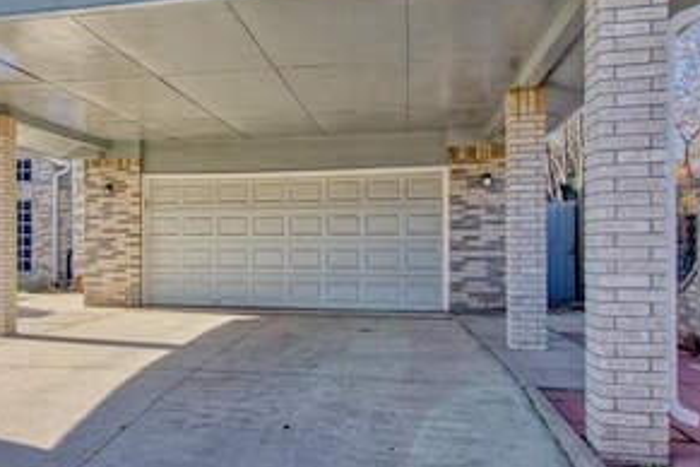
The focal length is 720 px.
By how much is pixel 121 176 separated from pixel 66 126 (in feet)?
7.33

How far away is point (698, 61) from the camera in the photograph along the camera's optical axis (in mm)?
22278

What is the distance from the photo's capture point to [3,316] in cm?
835

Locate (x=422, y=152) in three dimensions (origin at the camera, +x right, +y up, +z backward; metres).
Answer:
(1.03, 1.28, -11.86)

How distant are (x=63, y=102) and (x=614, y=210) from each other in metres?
6.30

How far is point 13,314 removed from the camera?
8.48 metres

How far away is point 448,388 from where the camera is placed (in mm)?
6250

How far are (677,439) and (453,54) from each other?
358cm

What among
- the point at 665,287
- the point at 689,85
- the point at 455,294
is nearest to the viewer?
the point at 665,287

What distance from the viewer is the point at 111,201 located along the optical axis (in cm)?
1206

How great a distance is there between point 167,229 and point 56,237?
551 cm

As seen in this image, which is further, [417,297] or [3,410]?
[417,297]

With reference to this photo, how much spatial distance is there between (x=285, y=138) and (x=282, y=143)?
131 mm

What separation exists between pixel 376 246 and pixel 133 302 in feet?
13.8

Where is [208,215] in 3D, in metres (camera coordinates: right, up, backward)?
(-2.47, 0.31, -12.20)

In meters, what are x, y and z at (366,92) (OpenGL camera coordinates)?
(0.14, 1.63, -8.50)

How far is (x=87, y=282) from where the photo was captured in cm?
1201

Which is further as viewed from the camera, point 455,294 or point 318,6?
point 455,294

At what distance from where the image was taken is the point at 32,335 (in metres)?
8.34

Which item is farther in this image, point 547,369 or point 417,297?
point 417,297

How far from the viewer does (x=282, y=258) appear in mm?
12085

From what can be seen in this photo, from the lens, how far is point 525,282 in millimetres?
8316

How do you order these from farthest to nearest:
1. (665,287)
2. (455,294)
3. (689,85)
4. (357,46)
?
(689,85) → (455,294) → (357,46) → (665,287)
